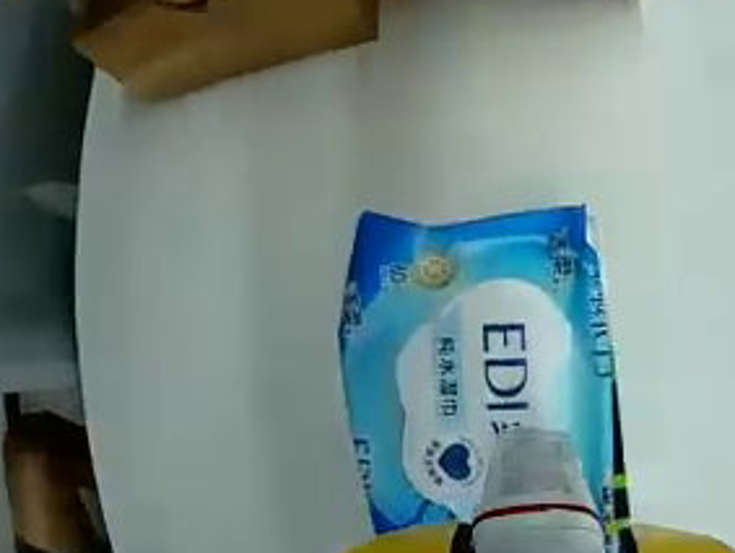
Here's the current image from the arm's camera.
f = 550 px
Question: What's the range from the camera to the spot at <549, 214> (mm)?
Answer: About 216 mm.

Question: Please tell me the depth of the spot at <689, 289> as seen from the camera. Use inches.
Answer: About 9.0 in.

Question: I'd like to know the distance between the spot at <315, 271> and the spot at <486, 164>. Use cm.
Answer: About 10.3 cm.

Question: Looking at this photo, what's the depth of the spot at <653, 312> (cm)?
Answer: About 23.2 cm.

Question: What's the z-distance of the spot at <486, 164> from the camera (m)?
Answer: About 0.264 m.

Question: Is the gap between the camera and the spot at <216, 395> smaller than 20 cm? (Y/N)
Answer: N.

